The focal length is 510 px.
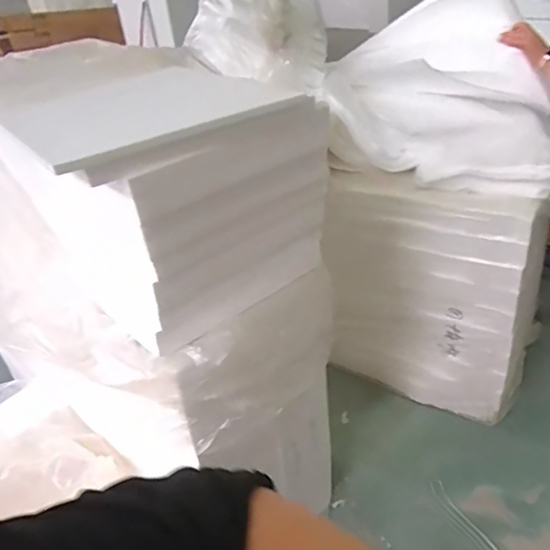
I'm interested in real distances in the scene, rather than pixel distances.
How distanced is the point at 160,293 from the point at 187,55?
60.9 centimetres

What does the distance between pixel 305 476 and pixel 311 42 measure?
4.290ft

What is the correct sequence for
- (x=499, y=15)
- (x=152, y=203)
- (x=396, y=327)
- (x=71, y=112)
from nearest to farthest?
1. (x=152, y=203)
2. (x=71, y=112)
3. (x=499, y=15)
4. (x=396, y=327)

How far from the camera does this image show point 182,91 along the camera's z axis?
1.046 m

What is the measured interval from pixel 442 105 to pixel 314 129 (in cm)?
80.6

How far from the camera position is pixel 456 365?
1.676 m

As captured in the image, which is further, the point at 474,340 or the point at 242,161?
the point at 474,340

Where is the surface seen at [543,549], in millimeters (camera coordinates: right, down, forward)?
(723, 738, 1374)

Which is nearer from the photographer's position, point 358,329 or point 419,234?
point 419,234

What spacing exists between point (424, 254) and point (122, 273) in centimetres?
87.1

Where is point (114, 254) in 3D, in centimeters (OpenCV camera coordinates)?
(-32.6, -4.3, 105.2)

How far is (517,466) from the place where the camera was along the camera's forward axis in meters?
1.615

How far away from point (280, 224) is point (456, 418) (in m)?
1.189

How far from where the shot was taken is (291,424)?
1.237 m

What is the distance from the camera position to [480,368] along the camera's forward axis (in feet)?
5.372

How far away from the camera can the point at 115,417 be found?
62.79 inches

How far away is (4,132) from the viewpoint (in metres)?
0.887

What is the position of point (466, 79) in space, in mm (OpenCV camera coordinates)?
(575, -585, 1487)

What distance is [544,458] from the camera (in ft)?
5.269

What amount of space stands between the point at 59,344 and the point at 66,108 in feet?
1.401

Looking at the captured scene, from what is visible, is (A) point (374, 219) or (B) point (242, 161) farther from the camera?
(A) point (374, 219)

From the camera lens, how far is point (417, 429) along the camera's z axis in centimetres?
178.3

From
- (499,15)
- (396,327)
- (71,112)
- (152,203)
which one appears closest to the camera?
(152,203)
